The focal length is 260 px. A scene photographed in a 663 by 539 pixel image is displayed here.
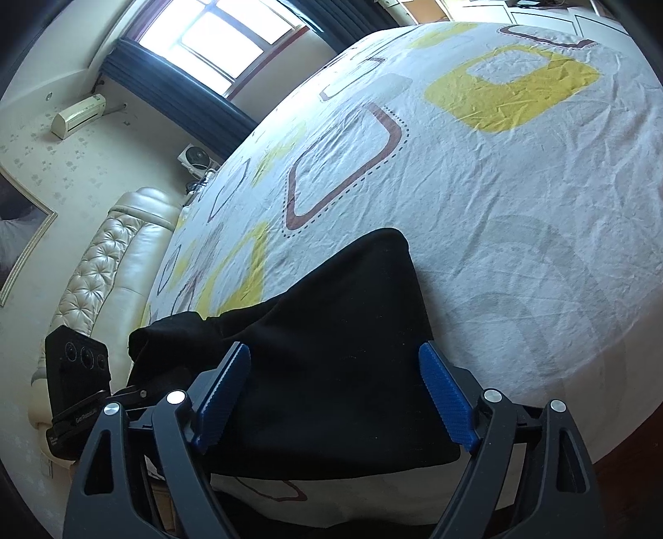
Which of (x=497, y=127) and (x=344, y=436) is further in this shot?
(x=497, y=127)

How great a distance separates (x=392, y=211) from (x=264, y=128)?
1090 mm

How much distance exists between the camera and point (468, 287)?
0.141 m

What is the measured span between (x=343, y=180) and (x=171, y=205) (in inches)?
71.43

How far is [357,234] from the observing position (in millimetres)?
237

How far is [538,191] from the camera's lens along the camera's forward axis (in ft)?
0.413

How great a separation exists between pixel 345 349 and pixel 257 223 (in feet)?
1.150

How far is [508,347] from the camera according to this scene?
11.0cm

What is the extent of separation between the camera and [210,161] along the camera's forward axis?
2.311 m

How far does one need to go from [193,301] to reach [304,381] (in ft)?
1.564

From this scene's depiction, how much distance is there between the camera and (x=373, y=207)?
23.8cm

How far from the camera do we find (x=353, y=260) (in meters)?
0.167

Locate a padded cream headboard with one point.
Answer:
[103,270]

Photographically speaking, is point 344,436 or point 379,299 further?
point 379,299

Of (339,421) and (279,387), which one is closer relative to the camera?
(339,421)

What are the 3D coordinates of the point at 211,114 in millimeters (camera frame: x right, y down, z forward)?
(-1375, -1829, 2143)

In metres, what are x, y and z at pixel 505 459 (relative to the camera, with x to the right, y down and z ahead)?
(0.045, 0.048, 0.042)

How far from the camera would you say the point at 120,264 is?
3.613 feet
